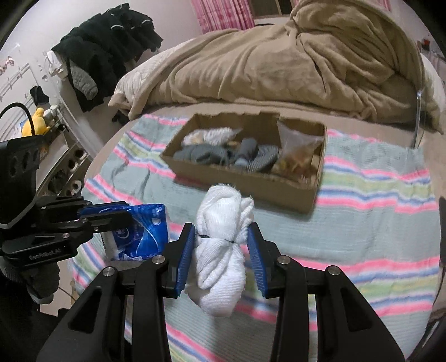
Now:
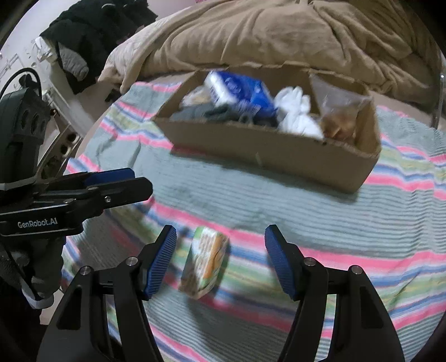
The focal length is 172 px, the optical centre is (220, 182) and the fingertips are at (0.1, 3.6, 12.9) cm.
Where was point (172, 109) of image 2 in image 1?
[175, 148]
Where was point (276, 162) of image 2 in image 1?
[247, 191]
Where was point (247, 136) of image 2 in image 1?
[225, 175]
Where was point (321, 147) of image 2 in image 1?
[272, 183]
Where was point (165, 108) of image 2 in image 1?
[169, 147]
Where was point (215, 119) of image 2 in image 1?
[203, 162]
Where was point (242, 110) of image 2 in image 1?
[222, 156]
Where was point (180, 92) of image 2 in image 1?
[181, 134]
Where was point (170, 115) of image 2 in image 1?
[173, 153]
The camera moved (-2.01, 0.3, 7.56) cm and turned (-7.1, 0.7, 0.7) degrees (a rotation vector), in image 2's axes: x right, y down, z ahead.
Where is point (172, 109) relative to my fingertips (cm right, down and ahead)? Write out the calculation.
Match in image 1: (175, 148)
Lens distortion: too large to triangulate
Estimated depth ≈ 22.6 cm
Right of the camera ≈ -6.9 cm
Down from the camera ≈ -10.5 cm
Offset = (right, down, depth) − fingertips = (-6.9, -10.5, 22.6) − (0.1, 3.6, 12.9) = (-7.0, -14.1, 9.7) cm
Would closing now pinch that exact spot? no
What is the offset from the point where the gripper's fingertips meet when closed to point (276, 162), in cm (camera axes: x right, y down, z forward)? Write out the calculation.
Match in image 1: (247, 191)
Lens distortion: small
Without the rotation = (247, 191) rotated by (7.1, -0.7, -0.7) degrees = (245, 169)
Shift in x = 245 − 276 = -31 px
Pixels from centre = 245 − 220 = 25 px
Depth = (focal length × move right − pixels from centre × move ahead) / shift = (172 × (-2.01) − 25 × 7.56) / (-31) = (-345.72 − 189) / (-31) = -534.72 / (-31) = 17.2 cm
Right of the camera ≈ 5.8 cm
Down from the camera ≈ -2.1 cm
Offset = (right, down, depth) − fingertips = (5.8, -2.1, 17.2) − (0.1, 3.6, 12.9) = (5.7, -5.7, 4.3) cm
Would closing now pinch that exact spot? no
